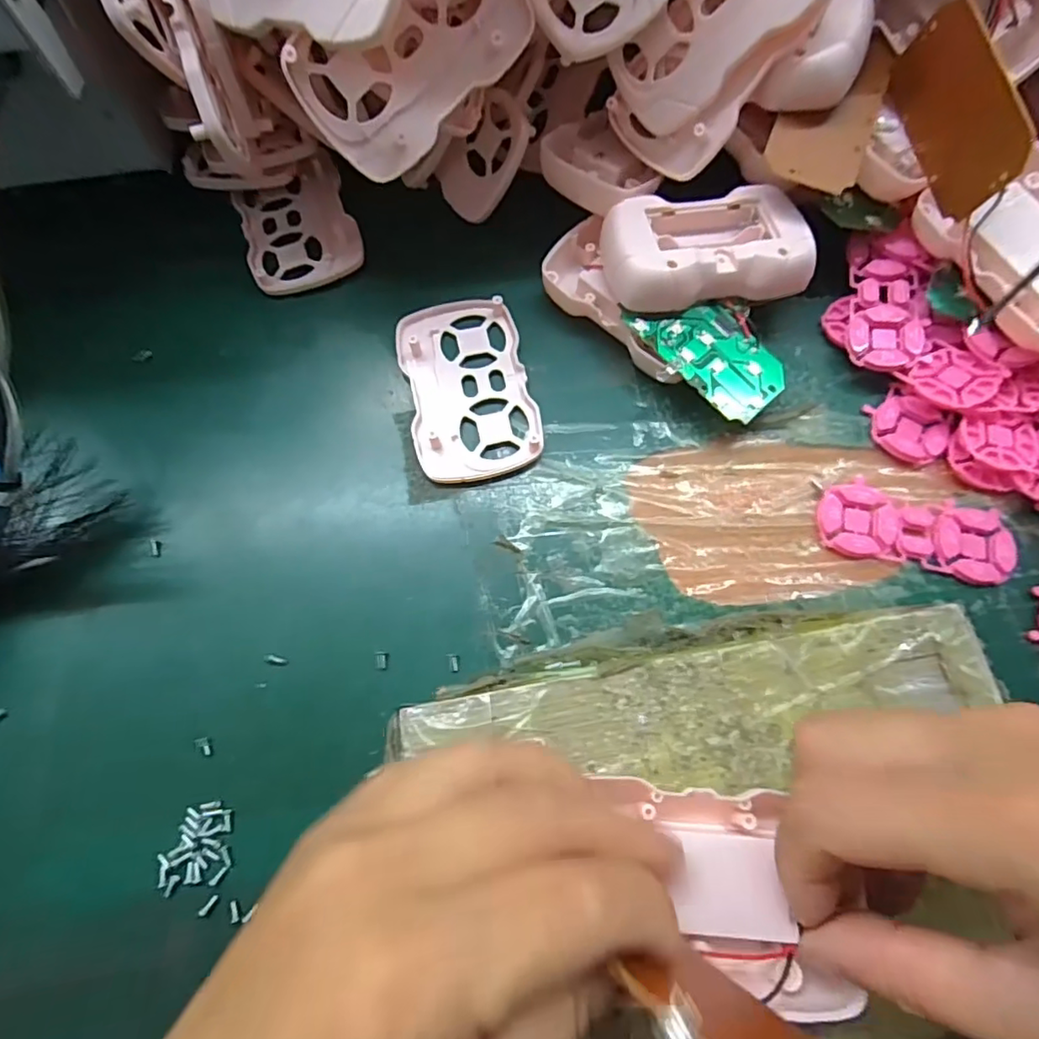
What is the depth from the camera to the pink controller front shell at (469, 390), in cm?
26.2
